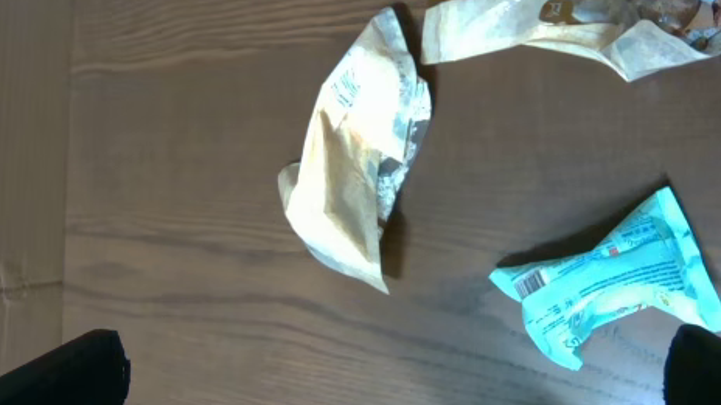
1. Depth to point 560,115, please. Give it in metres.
0.355 m.
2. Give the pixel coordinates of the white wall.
This photo doesn't show any white wall.
